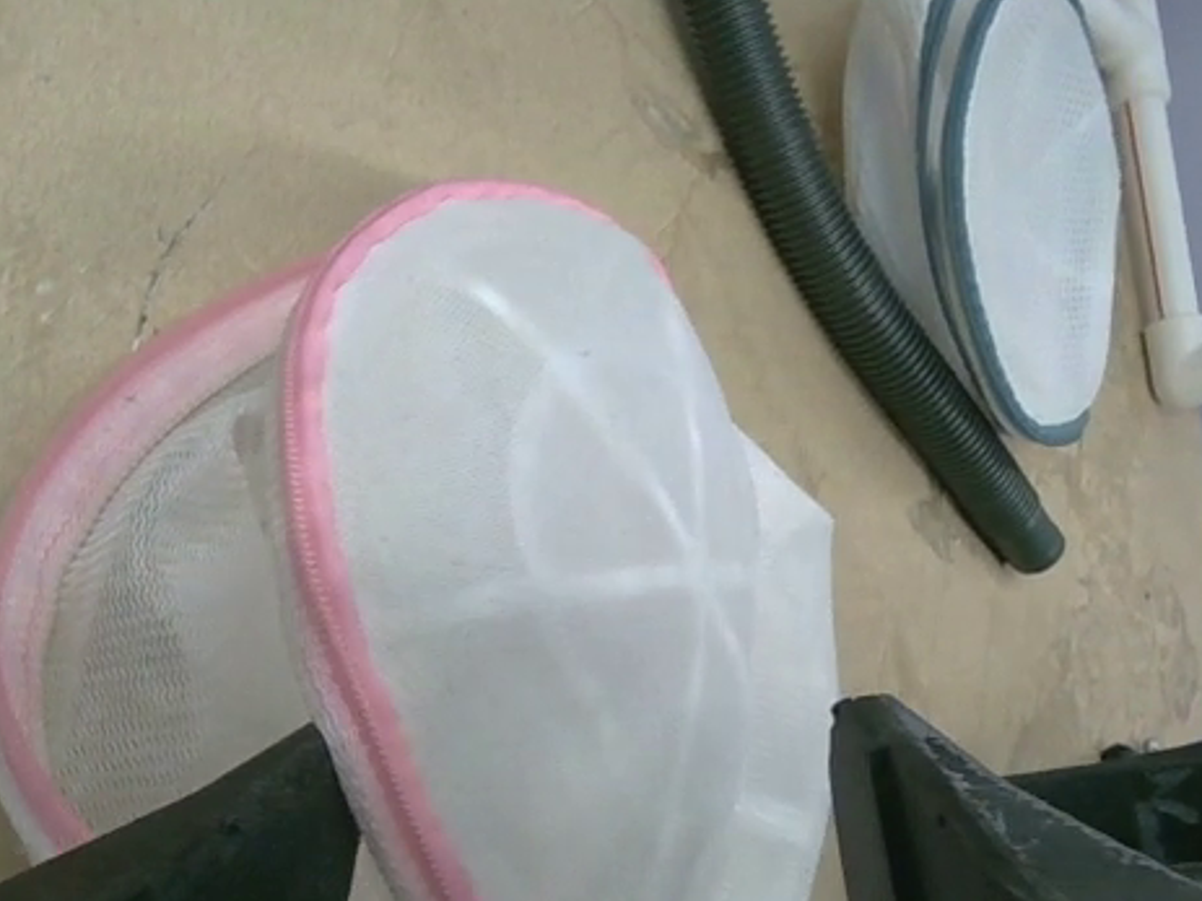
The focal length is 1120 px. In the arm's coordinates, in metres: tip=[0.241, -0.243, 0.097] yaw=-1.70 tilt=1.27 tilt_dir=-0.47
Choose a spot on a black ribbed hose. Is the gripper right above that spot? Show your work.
Black ribbed hose: pixel (891, 359)
Going straight down, the gripper lands at: (522, 731)
Offset right in the image: about 0.191 m
Offset up in the image: about 0.142 m
Image right, in the arm's axes = (cos(yaw), sin(yaw)) = (cos(-1.70), sin(-1.70)) = (-0.129, -0.992)
Image up, in the arm's axes = (-sin(yaw), cos(yaw)) = (0.992, -0.129)
Move = offset right * image right + offset up * image up = 0.191 * (-0.129, -0.992) + 0.142 * (0.992, -0.129) = (0.116, -0.208) m
Target = tip + move = (0.241, -0.243) + (0.116, -0.208) = (0.357, -0.451) m
Distance to move = sqrt(0.116^2 + (-0.208)^2) = 0.238 m
Lined up (within 0.02 m)? 0.238 >= 0.02, so no
